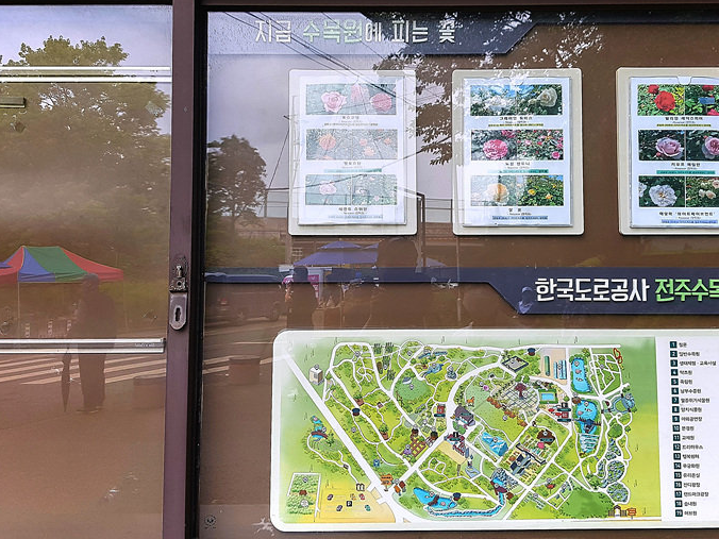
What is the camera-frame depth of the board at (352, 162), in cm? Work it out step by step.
Edges: (352, 69), (352, 234)
Actual span across the line of sight ~ 32.9 cm
Apparent span = 234 - 69 = 165 px
Focal length ~ 720 px
Distance = focal length * actual span / apparent span = 720 * 32.9 / 165 = 143.6 cm
